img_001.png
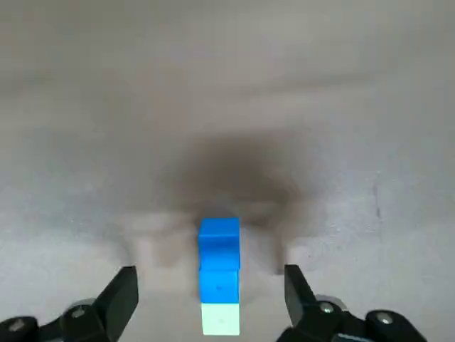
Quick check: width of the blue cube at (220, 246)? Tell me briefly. The true width of the blue cube at (220, 246) is 0.7 inches.
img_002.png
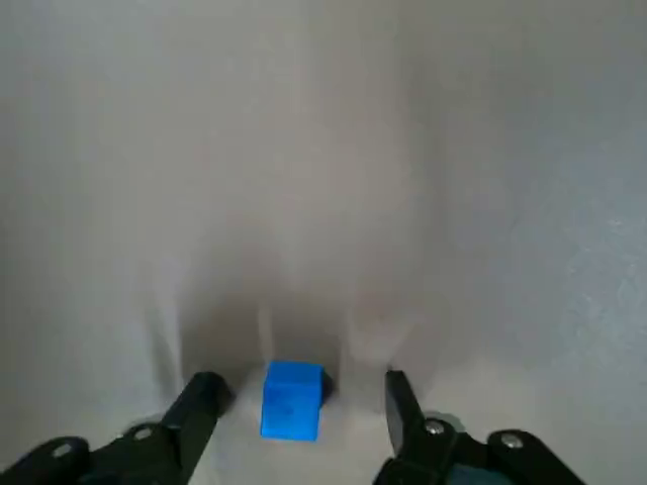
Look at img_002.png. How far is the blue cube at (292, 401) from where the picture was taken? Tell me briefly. Measured from the camera, the blue cube at (292, 401) is 5.1 inches away.
